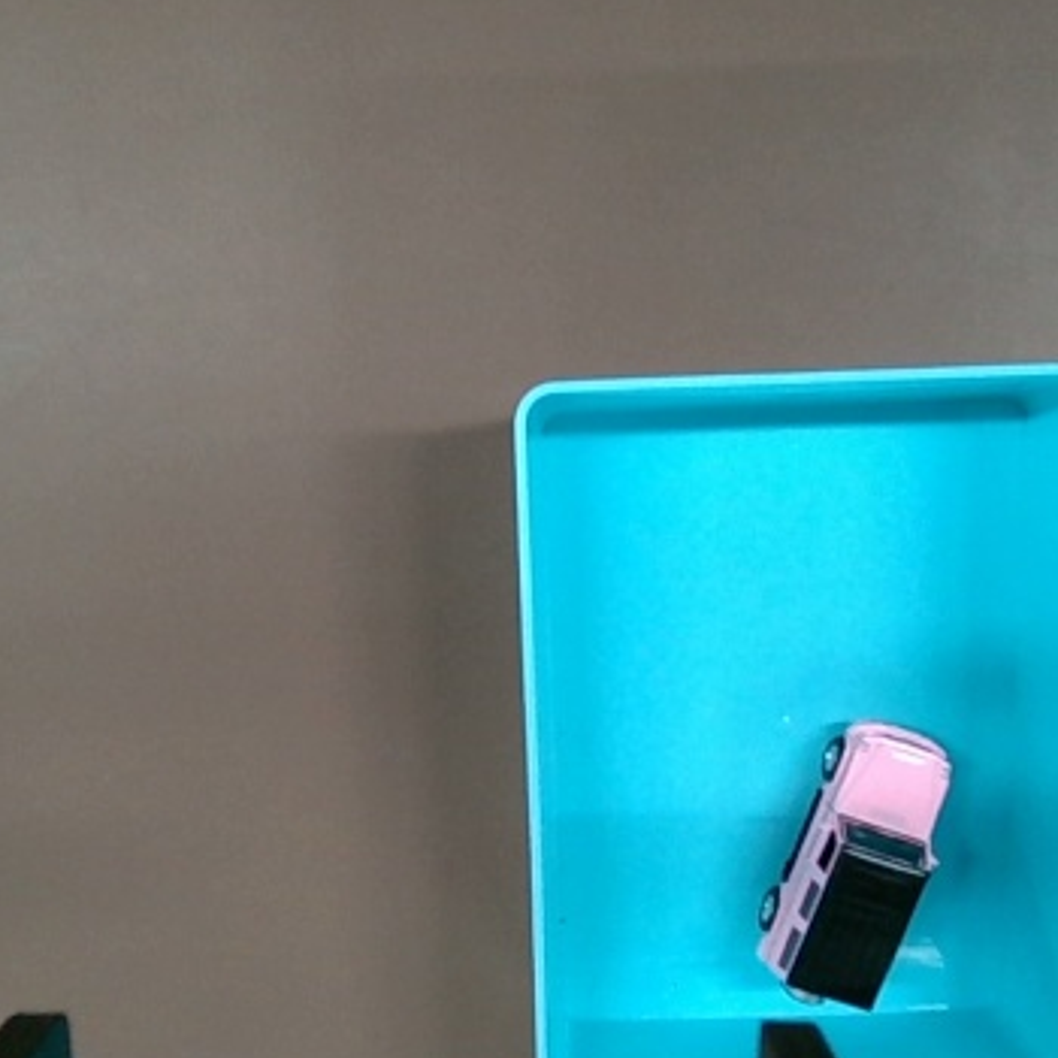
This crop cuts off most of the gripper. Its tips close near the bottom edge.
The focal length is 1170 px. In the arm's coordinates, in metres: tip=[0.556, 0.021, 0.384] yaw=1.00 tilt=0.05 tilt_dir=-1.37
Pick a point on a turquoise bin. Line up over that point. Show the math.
Turquoise bin: pixel (769, 557)
Spot straight below the gripper: (497, 627)
Offset right in the picture ≈ 0.126 m
Offset up in the picture ≈ 0.031 m
Picture right, in the arm's axes = (cos(yaw), sin(yaw)) = (cos(1.00), sin(1.00)) = (0.540, 0.841)
Picture up, in the arm's axes = (-sin(yaw), cos(yaw)) = (-0.841, 0.540)
Move = offset right * picture right + offset up * picture up = 0.126 * (0.540, 0.841) + 0.031 * (-0.841, 0.540) = (0.042, 0.123) m
Goal = tip + move = (0.556, 0.021) + (0.042, 0.123) = (0.598, 0.144) m
Length of the move = sqrt(0.042^2 + 0.123^2) = 0.130 m
Lined up before the move (within 0.02 m)? 0.130 >= 0.02, so no
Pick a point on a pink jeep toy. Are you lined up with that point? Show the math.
Pink jeep toy: pixel (835, 917)
Spot straight below the gripper: (497, 627)
Offset right in the picture ≈ 0.149 m
Offset up in the picture ≈ -0.124 m
Picture right, in the arm's axes = (cos(yaw), sin(yaw)) = (cos(1.00), sin(1.00)) = (0.540, 0.841)
Picture up, in the arm's axes = (-sin(yaw), cos(yaw)) = (-0.841, 0.540)
Move = offset right * picture right + offset up * picture up = 0.149 * (0.540, 0.841) + (-0.124) * (-0.841, 0.540) = (0.185, 0.058) m
Goal = tip + move = (0.556, 0.021) + (0.185, 0.058) = (0.741, 0.079) m
Length of the move = sqrt(0.185^2 + 0.058^2) = 0.194 m
Lined up (within 0.02 m)? 0.194 >= 0.02, so no
